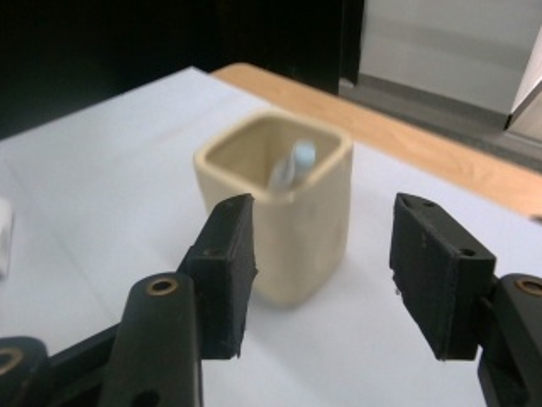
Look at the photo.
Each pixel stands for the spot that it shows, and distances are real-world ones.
the point at x=327, y=255 / the point at x=132, y=38 distance:
1171 millimeters
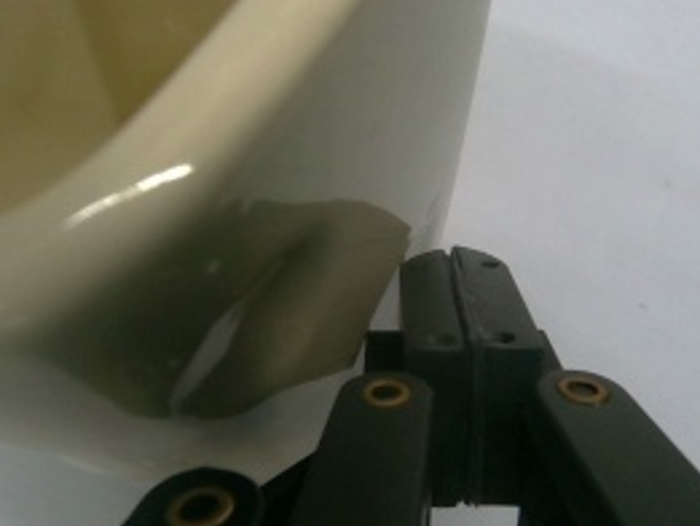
the point at x=594, y=457 / the point at x=470, y=95 distance:
125 millimeters
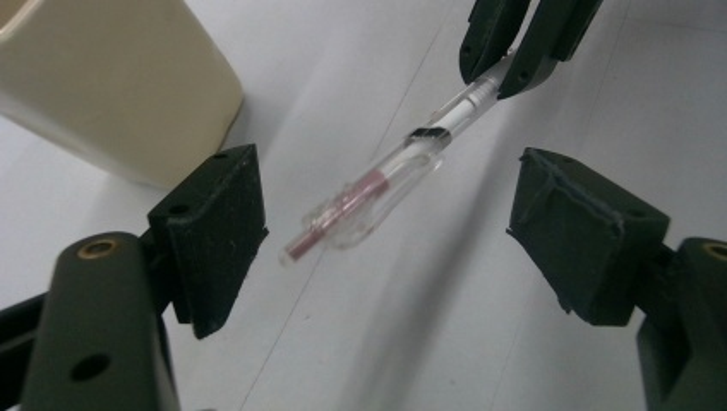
the point at x=210, y=286 / the point at x=186, y=59 distance:
139 millimeters
